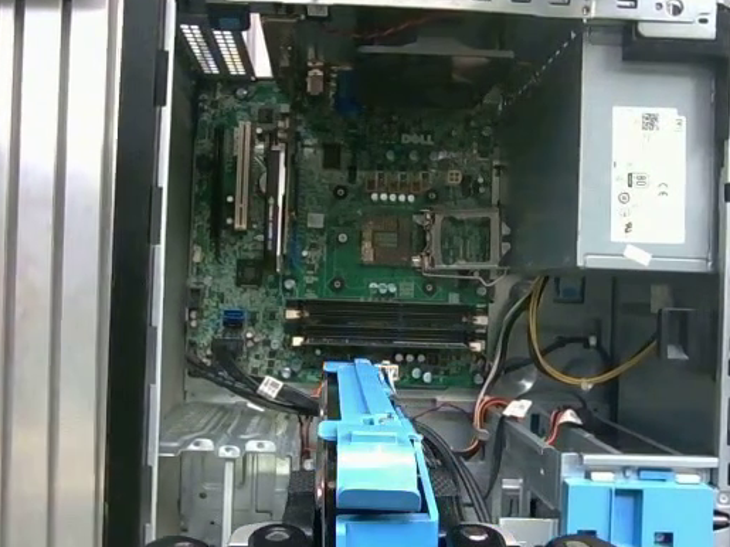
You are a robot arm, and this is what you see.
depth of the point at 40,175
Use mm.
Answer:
From where the picture was taken, the point at 40,175 is about 460 mm away.
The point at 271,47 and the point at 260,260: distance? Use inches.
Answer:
The estimated distance from the point at 260,260 to the point at 271,47 is 6.3 in.
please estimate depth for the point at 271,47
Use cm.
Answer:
From the viewpoint of this photo, the point at 271,47 is 39.1 cm away.
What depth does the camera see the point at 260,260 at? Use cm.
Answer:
Relative to the camera, the point at 260,260 sits at a depth of 45.2 cm.
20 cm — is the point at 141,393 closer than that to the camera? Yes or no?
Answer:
No
